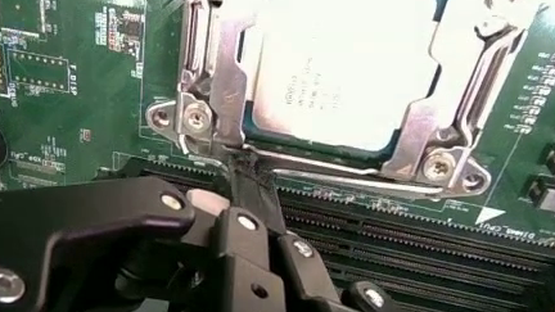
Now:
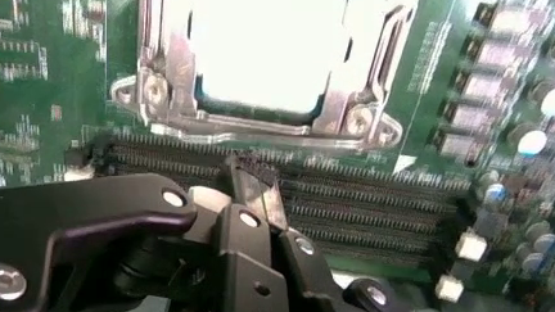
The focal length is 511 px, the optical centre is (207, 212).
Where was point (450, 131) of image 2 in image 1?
[554, 185]
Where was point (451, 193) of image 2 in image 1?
[546, 252]
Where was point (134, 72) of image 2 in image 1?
[173, 97]
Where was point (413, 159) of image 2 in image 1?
[500, 213]
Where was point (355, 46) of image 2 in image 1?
[443, 77]
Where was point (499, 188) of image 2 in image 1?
out of view
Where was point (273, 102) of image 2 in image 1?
[335, 139]
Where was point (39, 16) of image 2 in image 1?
[68, 27]
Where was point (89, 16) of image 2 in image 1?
[125, 29]
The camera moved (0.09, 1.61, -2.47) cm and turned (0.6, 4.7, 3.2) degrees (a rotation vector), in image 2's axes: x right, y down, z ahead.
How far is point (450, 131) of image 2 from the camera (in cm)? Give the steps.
Same point in image 1: (554, 185)
Lens distortion: small
Without the rotation = (554, 185) rotated by (-0.6, -4.7, -3.2) degrees = (494, 174)
Disparity in x = 494 − 450 = 44 px
Pixels from centre = 494 − 207 = 287 px
Depth = (focal length × move right − pixels from centre × move ahead) / disparity = (511 × 0.09 − 287 × (-2.47)) / 44 = (45.99 − (-708.89)) / 44 = 754.88 / 44 = 17.2 cm
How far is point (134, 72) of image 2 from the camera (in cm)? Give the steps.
Same point in image 1: (173, 97)
Lens distortion: small
Without the rotation = (173, 97) rotated by (-0.6, -4.7, -3.2) degrees = (124, 105)
Disparity in y = 105 − 72 = 33 px
Pixels from centre = 105 − 212 = -107 px
Depth = (focal length × move down − pixels from centre × move ahead) / disparity = (511 × 1.61 − (-107) × (-2.47)) / 33 = (822.71 − 264.29) / 33 = 558.42 / 33 = 16.9 cm
